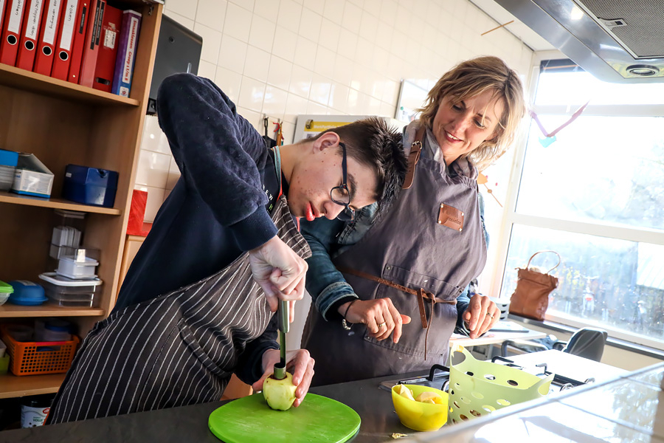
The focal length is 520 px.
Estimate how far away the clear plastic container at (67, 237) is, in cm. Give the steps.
Edge pixels: (63, 209), (57, 259)
Real size ~ 21.8 cm
Size in pixels = sqrt((63 - 57)**2 + (259 - 209)**2) = 50 px
Depth = focal length * real size / size in pixels = 520 * 21.8 / 50 = 226.7 cm
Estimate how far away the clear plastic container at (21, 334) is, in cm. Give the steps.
Edge pixels: (6, 329), (34, 331)
Real size ~ 11.1 cm
Size in pixels = sqrt((34 - 6)**2 + (331 - 329)**2) = 28 px
Depth = focal length * real size / size in pixels = 520 * 11.1 / 28 = 206.1 cm
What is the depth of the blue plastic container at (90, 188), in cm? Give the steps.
Edge pixels: (63, 181), (116, 190)
Real size ~ 21.8 cm
Size in pixels = sqrt((116 - 63)**2 + (190 - 181)**2) = 54 px
Depth = focal length * real size / size in pixels = 520 * 21.8 / 54 = 209.9 cm
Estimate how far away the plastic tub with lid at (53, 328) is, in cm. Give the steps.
Edge pixels: (34, 330), (71, 330)
Real size ~ 15.5 cm
Size in pixels = 71 - 34 = 37 px
Depth = focal length * real size / size in pixels = 520 * 15.5 / 37 = 217.8 cm
